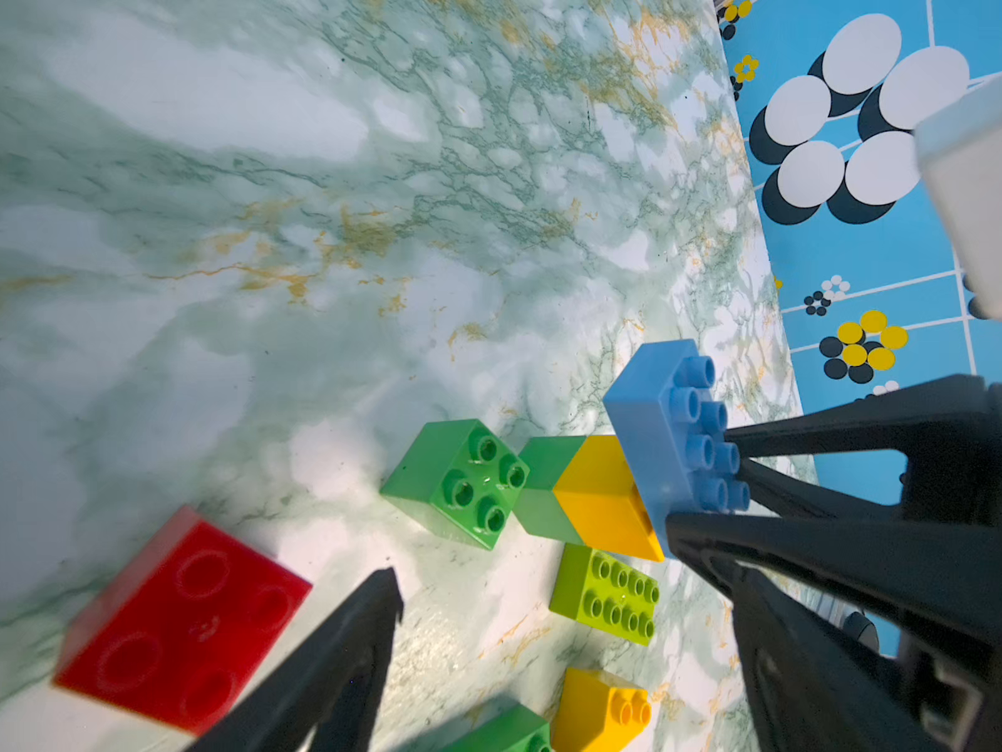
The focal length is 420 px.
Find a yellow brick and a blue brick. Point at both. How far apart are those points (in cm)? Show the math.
Yellow brick: at (598, 497), depth ≈ 15.4 cm
Blue brick: at (665, 413), depth ≈ 11.4 cm
Offset across the image ≈ 3.7 cm
Depth offset = 15.4 − 11.4 = 4.0 cm
Distance = √(offset across the image² + depth offset²) = √(3.7² + 4.0²) = 5.4 cm
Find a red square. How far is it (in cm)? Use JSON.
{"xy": [168, 643], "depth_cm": 9.0}
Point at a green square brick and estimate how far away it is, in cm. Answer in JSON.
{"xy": [506, 729], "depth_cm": 17.4}
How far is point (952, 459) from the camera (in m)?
0.11
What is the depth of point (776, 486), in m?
0.15
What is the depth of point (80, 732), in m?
0.10
